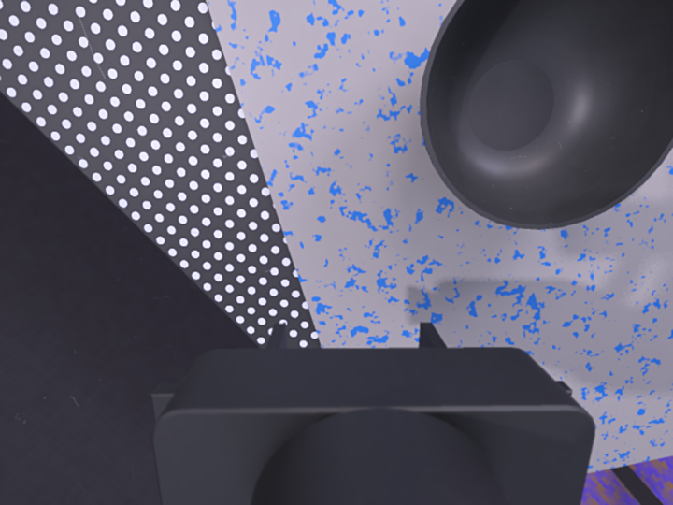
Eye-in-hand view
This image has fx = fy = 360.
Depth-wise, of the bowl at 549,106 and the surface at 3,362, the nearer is the bowl at 549,106.
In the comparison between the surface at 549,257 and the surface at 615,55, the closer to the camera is the surface at 615,55.
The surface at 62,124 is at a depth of 25.4 cm.
